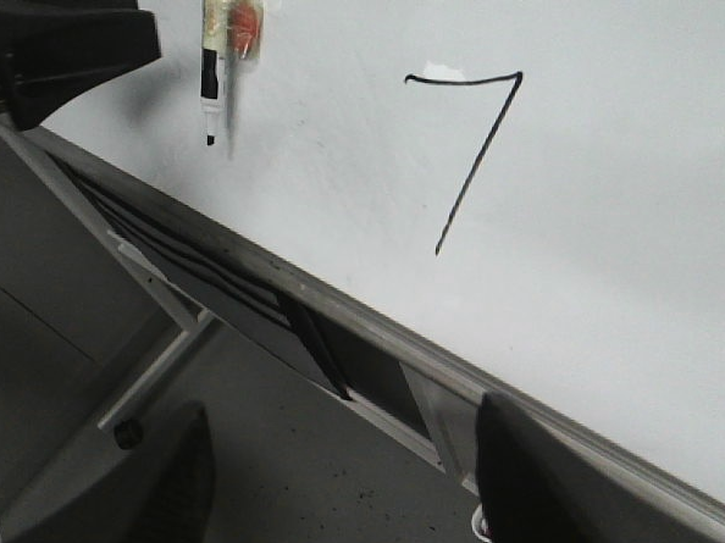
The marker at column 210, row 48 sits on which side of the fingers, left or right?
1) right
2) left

2

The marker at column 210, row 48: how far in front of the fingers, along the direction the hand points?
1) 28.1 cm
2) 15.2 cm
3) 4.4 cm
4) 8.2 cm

1

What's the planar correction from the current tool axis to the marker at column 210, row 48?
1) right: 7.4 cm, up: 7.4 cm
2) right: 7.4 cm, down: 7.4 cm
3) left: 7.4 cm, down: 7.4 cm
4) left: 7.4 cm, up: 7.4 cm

4

